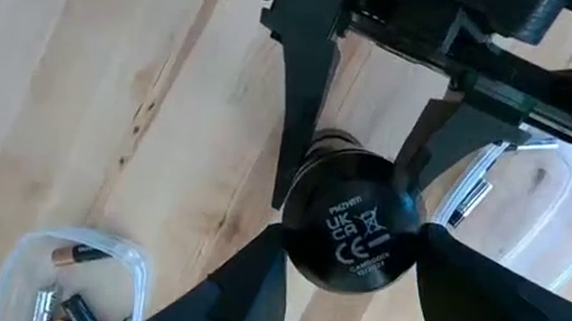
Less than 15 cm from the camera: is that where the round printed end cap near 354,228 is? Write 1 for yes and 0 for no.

1

